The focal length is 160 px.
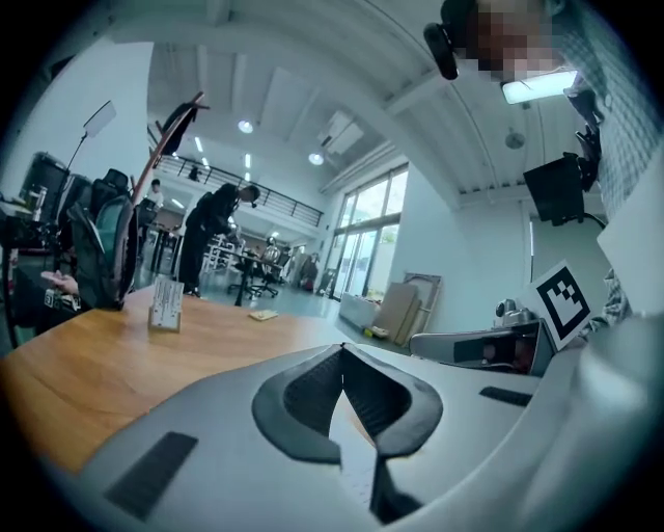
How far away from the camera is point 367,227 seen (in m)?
4.42

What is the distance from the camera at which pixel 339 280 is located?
4.78 metres

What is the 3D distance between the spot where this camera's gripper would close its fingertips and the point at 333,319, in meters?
2.88

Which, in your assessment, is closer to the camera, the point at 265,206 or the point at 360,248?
the point at 360,248

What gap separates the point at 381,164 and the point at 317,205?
3052mm

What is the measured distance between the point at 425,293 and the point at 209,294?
342.0 cm

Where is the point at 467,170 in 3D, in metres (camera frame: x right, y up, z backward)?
(1.843, 1.373, -1.667)

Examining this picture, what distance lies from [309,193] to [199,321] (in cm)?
639.5

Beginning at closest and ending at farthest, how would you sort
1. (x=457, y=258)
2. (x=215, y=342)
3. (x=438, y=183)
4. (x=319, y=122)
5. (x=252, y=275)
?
(x=215, y=342) < (x=438, y=183) < (x=457, y=258) < (x=252, y=275) < (x=319, y=122)

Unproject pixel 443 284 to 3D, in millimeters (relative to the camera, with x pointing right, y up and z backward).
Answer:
(1633, -274, -2182)

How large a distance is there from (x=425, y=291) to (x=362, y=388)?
8.799ft

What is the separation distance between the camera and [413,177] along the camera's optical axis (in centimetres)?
320.9

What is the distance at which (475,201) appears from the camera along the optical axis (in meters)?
1.95

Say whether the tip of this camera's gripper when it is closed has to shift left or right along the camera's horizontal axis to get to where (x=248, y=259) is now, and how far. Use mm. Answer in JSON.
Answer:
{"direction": "left", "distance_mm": 964}

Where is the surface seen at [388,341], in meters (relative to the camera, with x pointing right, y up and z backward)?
(0.781, -1.172, -2.271)

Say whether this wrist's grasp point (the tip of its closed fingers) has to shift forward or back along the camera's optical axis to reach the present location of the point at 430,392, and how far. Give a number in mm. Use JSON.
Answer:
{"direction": "back", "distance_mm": 63}

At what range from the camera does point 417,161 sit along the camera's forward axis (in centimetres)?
161.3

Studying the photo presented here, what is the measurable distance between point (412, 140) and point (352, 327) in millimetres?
2804

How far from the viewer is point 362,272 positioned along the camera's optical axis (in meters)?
4.15

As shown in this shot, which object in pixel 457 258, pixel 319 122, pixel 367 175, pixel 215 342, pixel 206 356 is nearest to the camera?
pixel 206 356

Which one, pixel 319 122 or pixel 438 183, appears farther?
pixel 319 122

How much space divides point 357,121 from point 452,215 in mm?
3490

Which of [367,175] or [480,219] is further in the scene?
[367,175]

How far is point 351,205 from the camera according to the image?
5.46m

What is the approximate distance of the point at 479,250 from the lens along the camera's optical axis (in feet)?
6.09

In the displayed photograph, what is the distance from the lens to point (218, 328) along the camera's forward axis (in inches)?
17.52

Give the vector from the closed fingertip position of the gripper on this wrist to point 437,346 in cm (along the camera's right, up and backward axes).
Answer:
(9.0, -2.6, -2.2)
